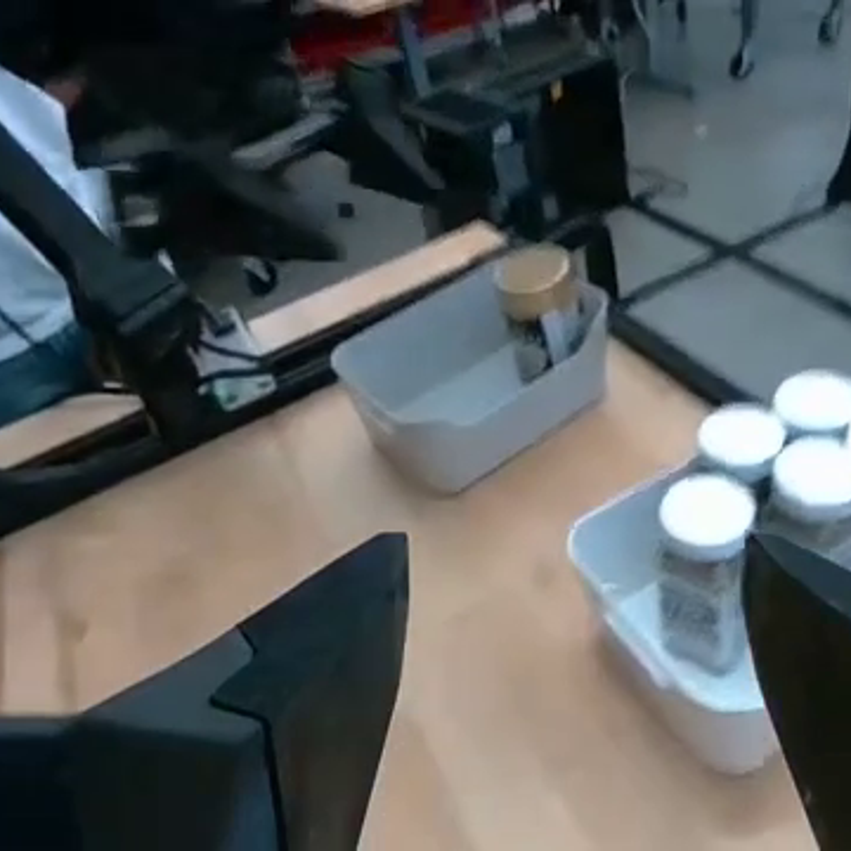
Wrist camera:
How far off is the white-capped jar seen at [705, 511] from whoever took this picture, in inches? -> 15
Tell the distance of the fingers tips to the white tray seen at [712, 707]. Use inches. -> 10
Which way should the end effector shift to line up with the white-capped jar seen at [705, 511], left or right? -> right
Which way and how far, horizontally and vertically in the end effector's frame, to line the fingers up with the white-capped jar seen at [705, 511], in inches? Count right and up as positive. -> (3, -4)
